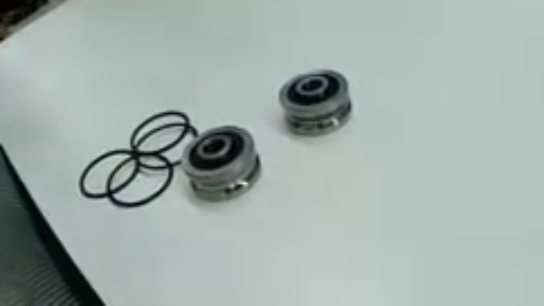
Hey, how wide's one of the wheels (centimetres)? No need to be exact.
Roughly 4 cm
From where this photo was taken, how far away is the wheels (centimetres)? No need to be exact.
Roughly 25 cm
